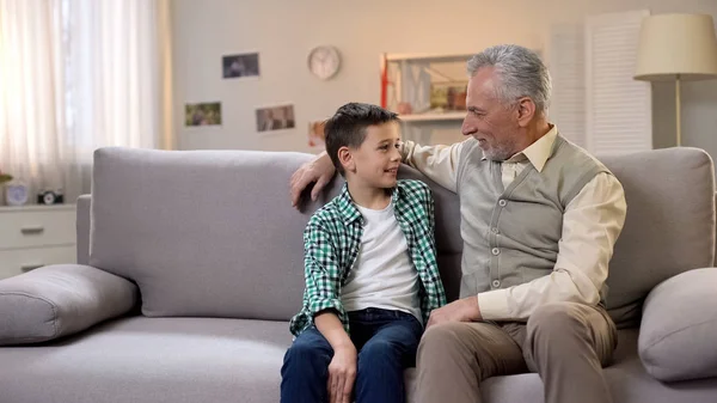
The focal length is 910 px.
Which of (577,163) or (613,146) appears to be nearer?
(577,163)

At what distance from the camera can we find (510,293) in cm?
193

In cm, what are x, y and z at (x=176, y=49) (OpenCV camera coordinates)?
(-113, -94, 566)

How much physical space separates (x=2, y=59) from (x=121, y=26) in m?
0.75

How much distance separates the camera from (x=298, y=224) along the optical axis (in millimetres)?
2420

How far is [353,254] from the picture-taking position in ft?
7.04

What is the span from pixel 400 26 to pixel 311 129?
0.80 m

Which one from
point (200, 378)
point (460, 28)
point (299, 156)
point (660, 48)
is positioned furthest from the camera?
point (460, 28)

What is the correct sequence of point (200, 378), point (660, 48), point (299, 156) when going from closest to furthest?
point (200, 378), point (299, 156), point (660, 48)

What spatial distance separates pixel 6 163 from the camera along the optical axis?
472cm

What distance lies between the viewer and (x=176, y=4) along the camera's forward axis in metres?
5.65

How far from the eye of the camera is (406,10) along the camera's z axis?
17.4ft

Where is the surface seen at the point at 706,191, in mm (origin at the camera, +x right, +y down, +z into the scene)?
(833, -23, 2184)

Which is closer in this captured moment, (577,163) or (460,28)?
(577,163)

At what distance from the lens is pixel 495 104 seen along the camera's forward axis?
6.91 feet

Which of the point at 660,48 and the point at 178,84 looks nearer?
the point at 660,48

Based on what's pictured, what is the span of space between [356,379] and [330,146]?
0.66 meters

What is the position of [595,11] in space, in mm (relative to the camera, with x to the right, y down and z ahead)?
(1295, -1038, 4984)

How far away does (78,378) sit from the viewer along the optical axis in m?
1.98

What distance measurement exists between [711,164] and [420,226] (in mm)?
715

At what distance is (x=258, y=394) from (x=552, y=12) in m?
3.70

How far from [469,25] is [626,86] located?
0.99m

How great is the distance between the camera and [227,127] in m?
5.61
